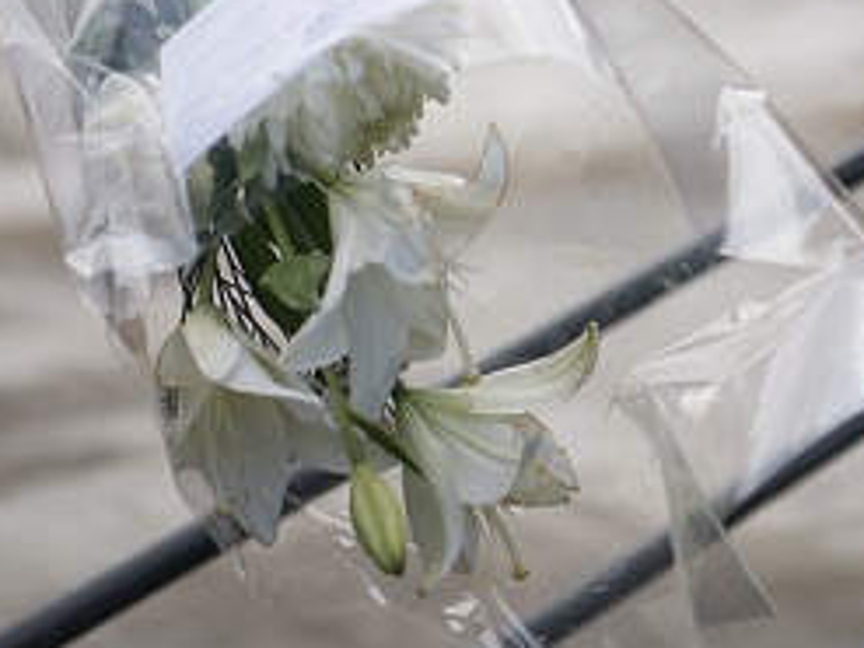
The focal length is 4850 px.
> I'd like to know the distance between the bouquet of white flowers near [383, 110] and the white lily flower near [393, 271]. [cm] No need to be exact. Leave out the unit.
7
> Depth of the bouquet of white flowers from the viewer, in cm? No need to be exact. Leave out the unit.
195
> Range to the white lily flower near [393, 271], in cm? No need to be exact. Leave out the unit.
194
